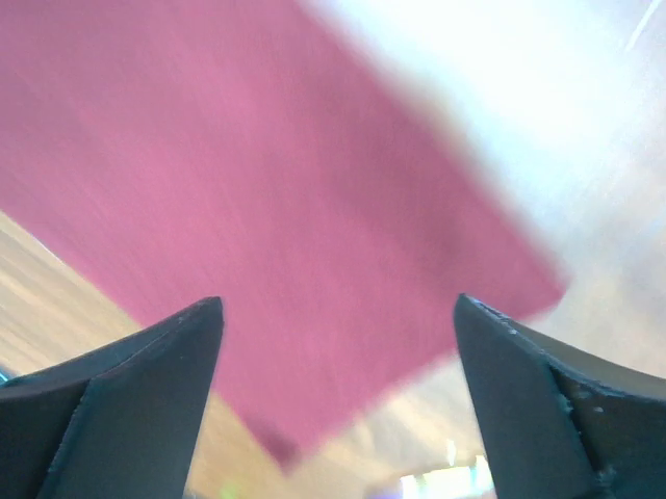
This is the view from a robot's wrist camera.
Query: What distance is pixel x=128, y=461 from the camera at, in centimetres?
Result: about 8.5 cm
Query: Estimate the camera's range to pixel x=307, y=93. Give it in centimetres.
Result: about 22.7 cm
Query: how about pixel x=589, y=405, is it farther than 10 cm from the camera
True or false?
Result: false
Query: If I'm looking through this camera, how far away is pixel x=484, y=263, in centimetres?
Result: about 24.5 cm
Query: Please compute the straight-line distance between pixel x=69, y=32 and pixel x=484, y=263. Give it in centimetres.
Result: about 28.2 cm
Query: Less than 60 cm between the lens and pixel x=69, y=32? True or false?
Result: true
